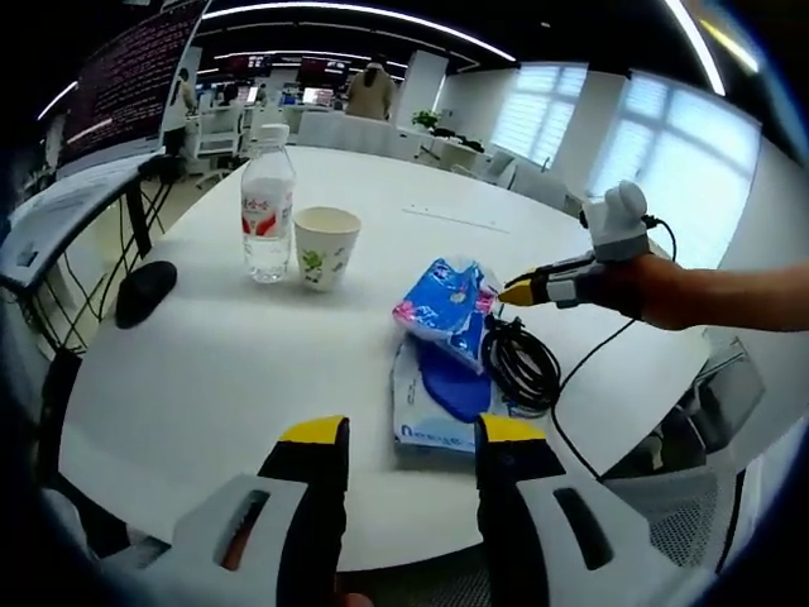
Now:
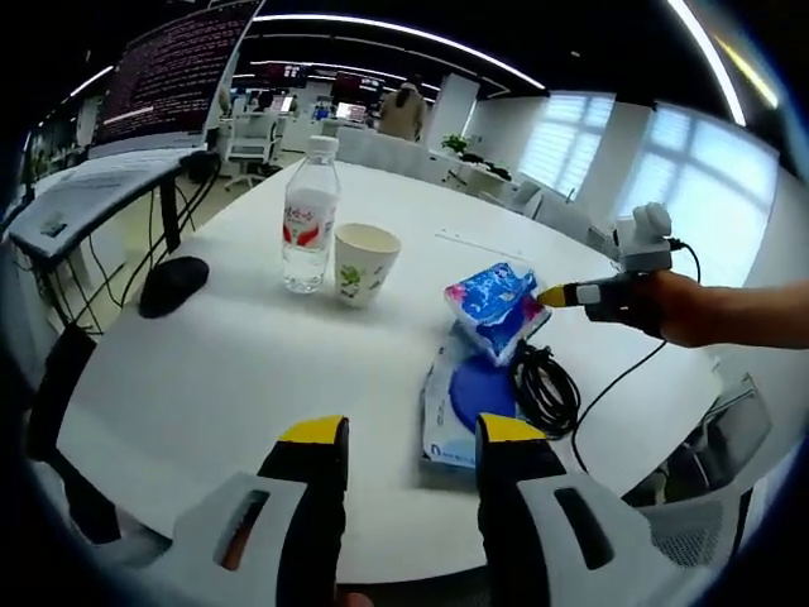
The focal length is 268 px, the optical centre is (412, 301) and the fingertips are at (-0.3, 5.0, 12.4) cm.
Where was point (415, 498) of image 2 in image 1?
[390, 481]
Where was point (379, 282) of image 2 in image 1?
[343, 263]
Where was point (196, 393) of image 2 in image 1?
[176, 397]
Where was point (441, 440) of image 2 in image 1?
[413, 420]
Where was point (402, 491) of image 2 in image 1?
[377, 474]
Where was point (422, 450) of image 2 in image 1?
[393, 432]
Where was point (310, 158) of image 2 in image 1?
[261, 147]
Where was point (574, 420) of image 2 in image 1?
[555, 392]
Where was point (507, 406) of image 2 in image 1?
[483, 384]
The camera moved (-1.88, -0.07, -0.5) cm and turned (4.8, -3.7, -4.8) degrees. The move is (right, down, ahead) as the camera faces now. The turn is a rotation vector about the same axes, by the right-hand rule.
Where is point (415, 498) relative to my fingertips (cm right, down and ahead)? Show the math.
Match in image 1: (390, 481)
Lens distortion: too large to triangulate
Depth by eye ≈ 15.6 cm
Right of the camera ≈ 0.2 cm
Down from the camera ≈ 14.4 cm
Offset = (right, down, depth) − fingertips = (0.2, 14.4, 15.6) − (-0.3, 5.0, 12.4) = (0.5, 9.4, 3.2) cm
Between the fingers? no
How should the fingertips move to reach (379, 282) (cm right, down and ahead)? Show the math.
Match in image 1: (343, 263)
Lens distortion: too large to triangulate
Depth by eye ≈ 29.3 cm
Right of the camera = (x − centre x) × depth / focal length = (379 − 412) × 29.3 / 268 = -3.6 cm
Down from the camera = (y − centre y) × depth / focal length = (282 − 301) × 29.3 / 268 = -2.1 cm
Offset = (right, down, depth) − fingertips = (-3.6, -2.1, 29.3) − (-0.3, 5.0, 12.4) = (-3.3, -7.1, 16.9) cm
Between the fingers? no
